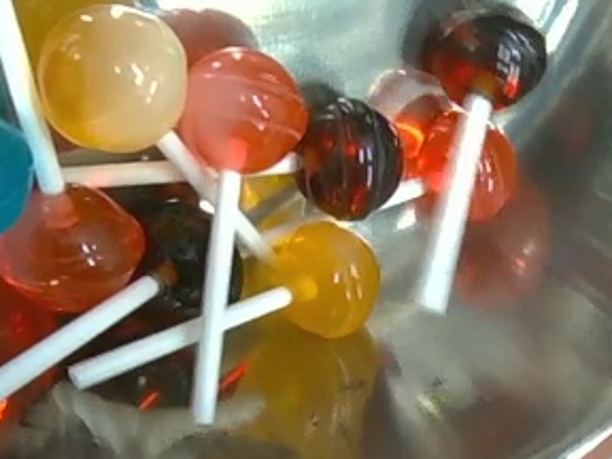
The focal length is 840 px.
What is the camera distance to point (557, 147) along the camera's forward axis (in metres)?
0.126

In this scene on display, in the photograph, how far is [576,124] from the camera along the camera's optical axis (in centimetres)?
12.5

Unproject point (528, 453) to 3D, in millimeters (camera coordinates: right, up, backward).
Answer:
(26, -26, -93)

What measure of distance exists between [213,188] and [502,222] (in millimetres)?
43

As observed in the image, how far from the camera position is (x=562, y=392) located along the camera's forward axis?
0.330ft

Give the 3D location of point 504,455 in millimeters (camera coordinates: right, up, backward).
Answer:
(23, -26, -94)

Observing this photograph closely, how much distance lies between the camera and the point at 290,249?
0.387 feet

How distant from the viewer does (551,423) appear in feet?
0.317

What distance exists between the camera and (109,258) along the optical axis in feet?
0.351

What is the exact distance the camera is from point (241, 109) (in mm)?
114

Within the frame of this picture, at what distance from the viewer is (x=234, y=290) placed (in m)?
0.115

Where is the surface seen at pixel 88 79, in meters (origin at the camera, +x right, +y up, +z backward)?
(-0.025, 0.017, -0.105)

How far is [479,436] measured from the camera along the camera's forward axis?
0.097m
